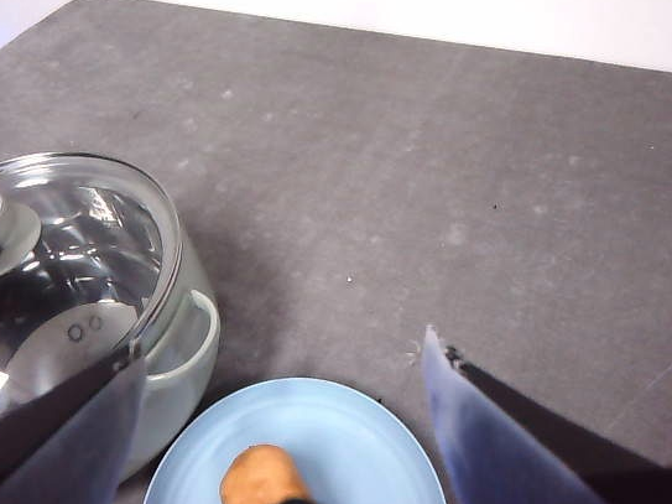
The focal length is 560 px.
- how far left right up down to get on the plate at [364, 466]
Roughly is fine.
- That's 6cm to the right and 21cm down.
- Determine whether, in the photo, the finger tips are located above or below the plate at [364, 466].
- In the photo, the finger tips are above the plate at [364, 466].
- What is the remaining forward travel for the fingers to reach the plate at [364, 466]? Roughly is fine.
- 20cm or so.
